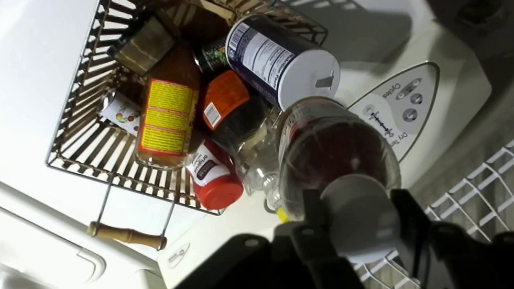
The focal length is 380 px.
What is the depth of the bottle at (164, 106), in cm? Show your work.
Real size ≈ 19.3 cm
Opposite edges: (142, 16), (180, 167)
Apparent size = √((180 - 142)² + (167 - 16)²) = 156 px
Distance from the camera = focal length × real size / apparent size = 380 × 19.3 / 156 = 47.0 cm
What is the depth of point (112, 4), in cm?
44.9
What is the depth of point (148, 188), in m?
0.559
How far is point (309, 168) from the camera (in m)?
0.186
